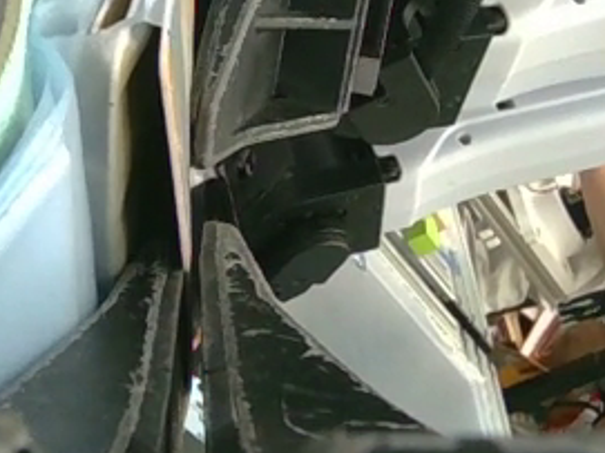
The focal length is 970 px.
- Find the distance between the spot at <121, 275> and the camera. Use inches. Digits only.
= 4.8
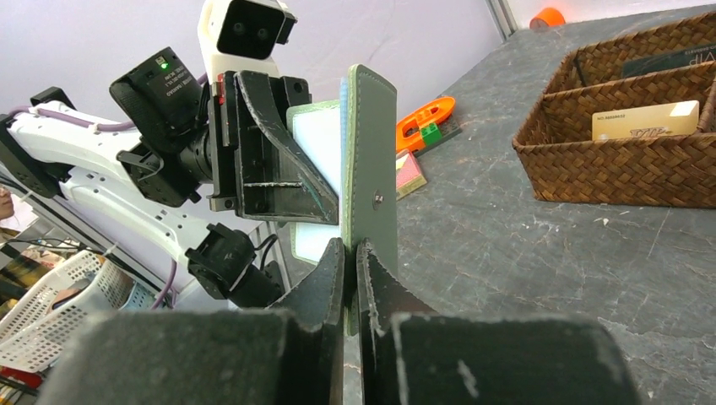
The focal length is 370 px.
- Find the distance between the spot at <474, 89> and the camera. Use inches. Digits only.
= 28.4
